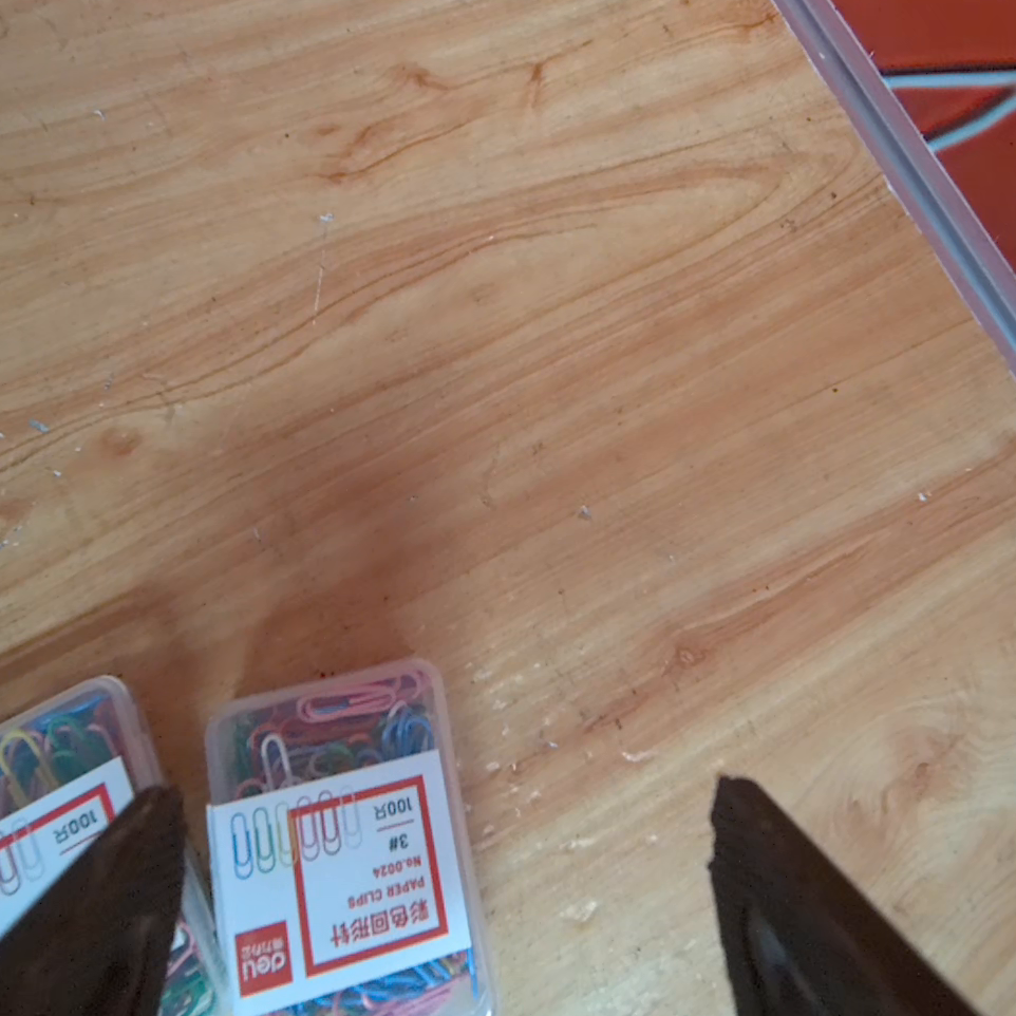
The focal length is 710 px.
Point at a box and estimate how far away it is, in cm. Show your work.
Position in the image: (336, 819)
Endpoints: (216, 893), (470, 851)
Size in pixels = sqrt((470 - 216)^2 + (893 - 851)^2) = 257 px
Real size ≈ 5.1 cm
Depth = focal length * real size / size in pixels = 710 * 5.1 / 257 = 14.1 cm
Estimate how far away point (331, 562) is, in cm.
18.6
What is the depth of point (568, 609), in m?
0.19
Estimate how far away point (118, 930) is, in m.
0.08
